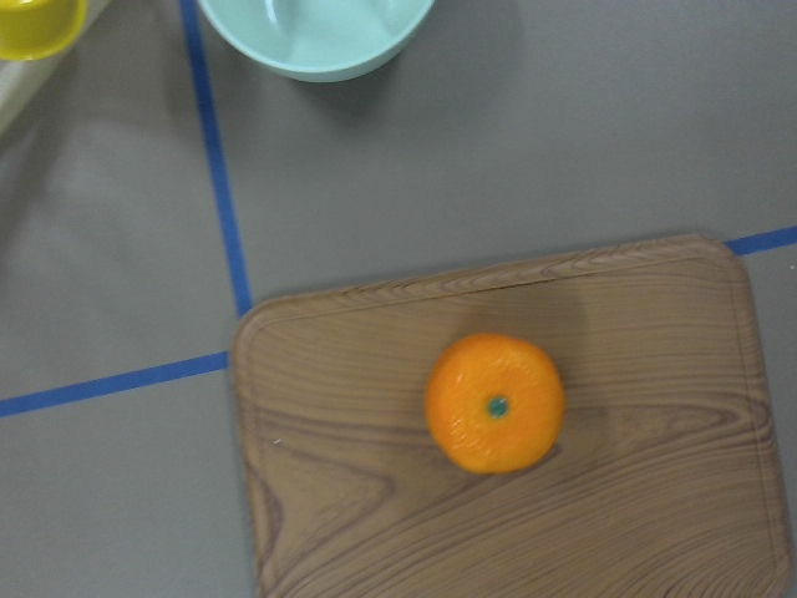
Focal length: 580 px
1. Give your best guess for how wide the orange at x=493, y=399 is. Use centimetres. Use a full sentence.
The orange at x=493, y=399 is approximately 6.7 cm in width.
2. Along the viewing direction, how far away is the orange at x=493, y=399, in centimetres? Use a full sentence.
The z-distance from the camera to the orange at x=493, y=399 is 27.3 cm.
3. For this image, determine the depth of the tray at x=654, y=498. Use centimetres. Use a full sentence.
Looking through the camera, the tray at x=654, y=498 is about 31.3 cm away.
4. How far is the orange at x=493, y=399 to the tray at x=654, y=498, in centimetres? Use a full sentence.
The estimated distance from the tray at x=654, y=498 to the orange at x=493, y=399 is 11.9 cm.
